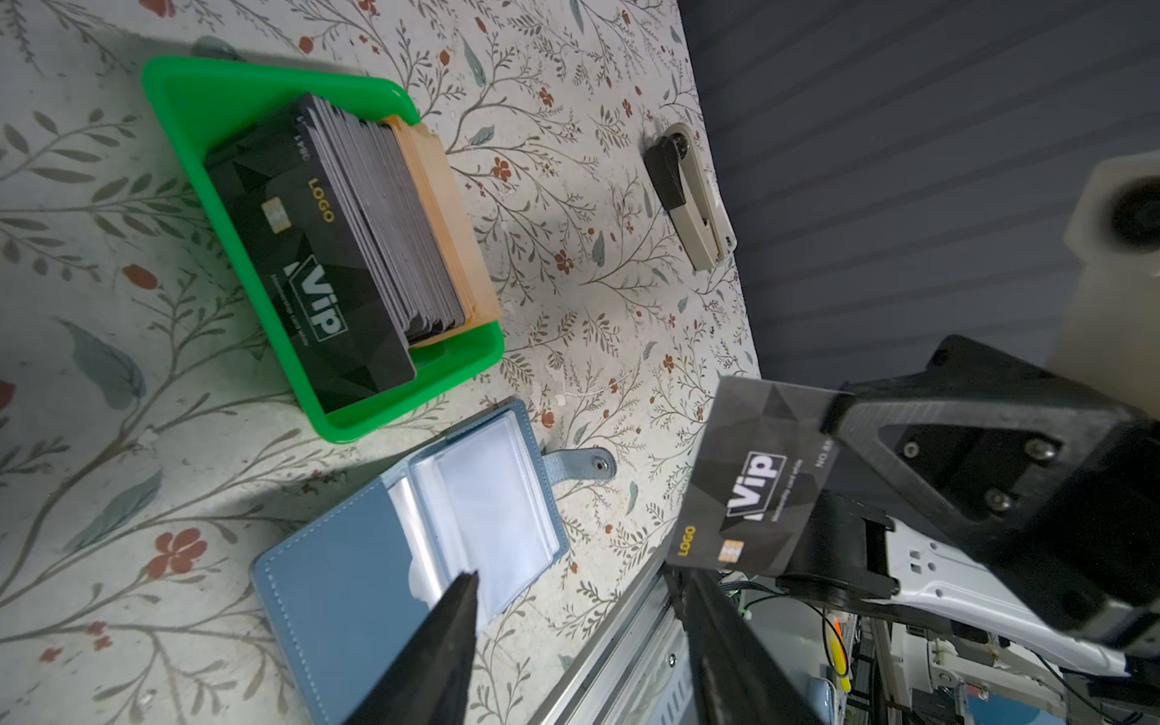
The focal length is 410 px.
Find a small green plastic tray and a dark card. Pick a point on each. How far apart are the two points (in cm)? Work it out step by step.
Small green plastic tray: pixel (207, 96), depth ~ 14.2 cm
Dark card: pixel (763, 464), depth ~ 15.6 cm
Difference in the image plane ~ 23.6 cm
Depth difference = 15.6 - 14.2 = 1.4 cm
Total distance = sqrt(difference in the image plane**2 + depth difference**2) = sqrt(23.6**2 + 1.4**2) = 23.6 cm
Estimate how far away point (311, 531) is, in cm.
15.8
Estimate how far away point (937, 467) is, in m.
0.165
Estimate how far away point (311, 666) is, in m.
0.153
